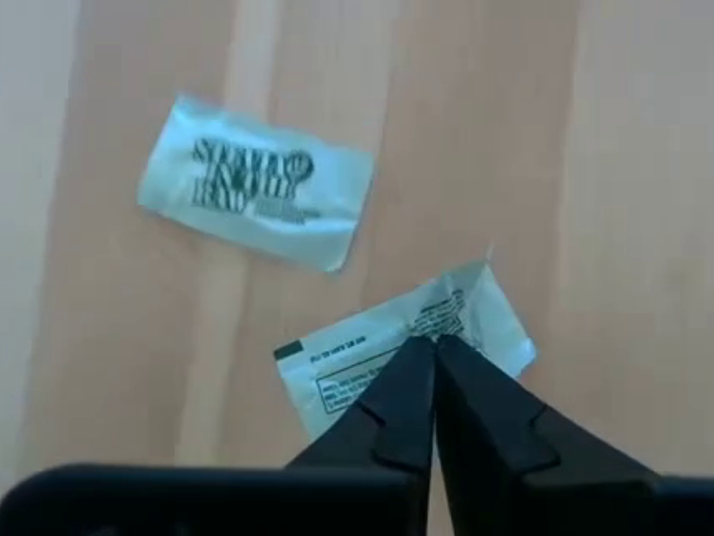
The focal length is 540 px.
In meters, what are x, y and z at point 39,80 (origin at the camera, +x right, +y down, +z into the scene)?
(-0.092, -0.054, 0.157)

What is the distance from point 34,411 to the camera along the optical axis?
0.496 ft

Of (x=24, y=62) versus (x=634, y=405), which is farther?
(x=24, y=62)

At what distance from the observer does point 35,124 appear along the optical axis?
156mm

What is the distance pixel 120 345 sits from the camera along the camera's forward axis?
0.15 metres

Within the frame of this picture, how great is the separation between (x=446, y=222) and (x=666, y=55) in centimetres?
7.1

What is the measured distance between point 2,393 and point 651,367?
6.93 inches

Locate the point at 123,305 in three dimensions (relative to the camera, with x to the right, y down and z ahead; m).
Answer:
(-0.065, 0.010, 0.150)

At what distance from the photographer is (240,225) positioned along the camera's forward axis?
0.483ft

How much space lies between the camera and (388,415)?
72 mm

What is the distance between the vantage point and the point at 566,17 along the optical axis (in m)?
0.14

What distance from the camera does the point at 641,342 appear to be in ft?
0.44

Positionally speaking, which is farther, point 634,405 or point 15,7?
point 15,7

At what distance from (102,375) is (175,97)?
0.263 feet

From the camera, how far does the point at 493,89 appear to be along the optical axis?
0.466 ft

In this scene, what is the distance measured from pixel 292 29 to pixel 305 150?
3.5cm

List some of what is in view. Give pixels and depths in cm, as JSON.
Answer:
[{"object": "loose packet", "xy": [257, 182], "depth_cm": 14.7}, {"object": "pinched packet", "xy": [375, 342], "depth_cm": 13.9}]
